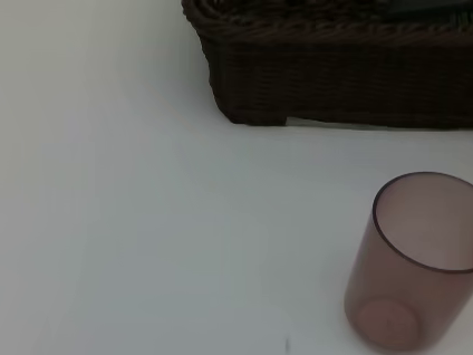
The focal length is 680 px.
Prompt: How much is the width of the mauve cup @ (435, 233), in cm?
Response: 6.8 cm or so.

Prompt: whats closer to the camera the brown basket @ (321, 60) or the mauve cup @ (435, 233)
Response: Pretty sure it's the mauve cup.

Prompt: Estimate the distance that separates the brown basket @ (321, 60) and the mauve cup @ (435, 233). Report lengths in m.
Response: Around 0.158 m, point to point.

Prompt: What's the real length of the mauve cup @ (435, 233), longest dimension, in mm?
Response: About 113 mm, I think.

